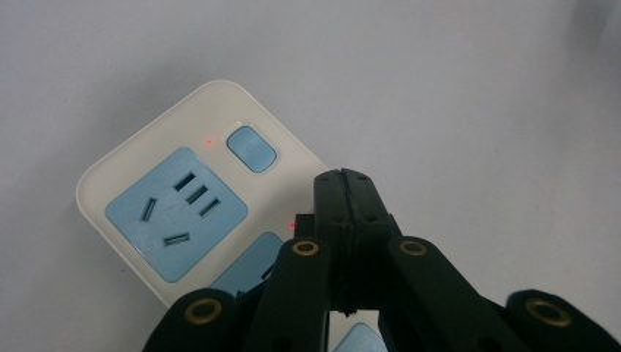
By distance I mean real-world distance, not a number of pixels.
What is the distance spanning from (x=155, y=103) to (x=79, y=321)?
93mm

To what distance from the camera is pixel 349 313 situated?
0.08m

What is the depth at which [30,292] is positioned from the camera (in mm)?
116

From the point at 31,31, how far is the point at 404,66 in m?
0.18

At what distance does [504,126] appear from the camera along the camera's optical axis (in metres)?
0.17

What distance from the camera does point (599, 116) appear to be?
188mm

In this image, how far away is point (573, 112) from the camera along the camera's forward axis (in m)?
0.19

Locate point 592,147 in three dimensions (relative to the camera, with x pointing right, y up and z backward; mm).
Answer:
(161, 16, -180)

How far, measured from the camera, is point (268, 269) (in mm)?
104

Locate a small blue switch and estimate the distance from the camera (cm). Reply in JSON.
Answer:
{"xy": [251, 148], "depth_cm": 11.6}

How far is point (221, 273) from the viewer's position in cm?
10.1

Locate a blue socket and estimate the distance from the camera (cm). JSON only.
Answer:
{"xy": [176, 214], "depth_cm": 10.4}

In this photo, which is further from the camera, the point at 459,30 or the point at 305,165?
the point at 459,30

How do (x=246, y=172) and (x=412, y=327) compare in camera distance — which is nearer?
(x=412, y=327)

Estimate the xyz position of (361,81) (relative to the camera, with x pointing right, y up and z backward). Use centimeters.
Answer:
(2.7, 5.0, -16.8)

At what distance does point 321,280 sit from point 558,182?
170 mm

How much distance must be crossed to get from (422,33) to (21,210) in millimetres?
213

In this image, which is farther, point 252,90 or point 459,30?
point 459,30

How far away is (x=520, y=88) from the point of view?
0.18m
